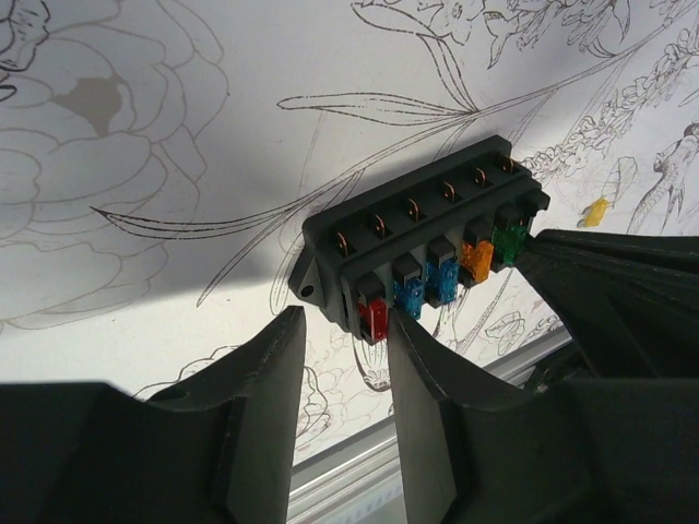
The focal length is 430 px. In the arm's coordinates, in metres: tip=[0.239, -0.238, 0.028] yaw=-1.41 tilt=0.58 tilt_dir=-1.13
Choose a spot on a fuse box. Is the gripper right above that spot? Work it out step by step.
Fuse box: pixel (419, 246)
Where the gripper would land: (316, 295)
Gap right in the picture ≈ 0.033 m
Gap up in the picture ≈ 0.019 m
Picture right, in the arm's axes = (cos(yaw), sin(yaw)) = (cos(-1.41), sin(-1.41)) = (0.160, -0.987)
Picture up, in the arm's axes = (-sin(yaw), cos(yaw)) = (0.987, 0.160)
Move = gap right * picture right + gap up * picture up = 0.033 * (0.160, -0.987) + 0.019 * (0.987, 0.160) = (0.024, -0.030) m
Goal = tip + move = (0.239, -0.238) + (0.024, -0.030) = (0.263, -0.268) m
Length of the move = sqrt(0.024^2 + (-0.030)^2) = 0.038 m
Lined up (within 0.02 m)? 0.038 >= 0.02, so no
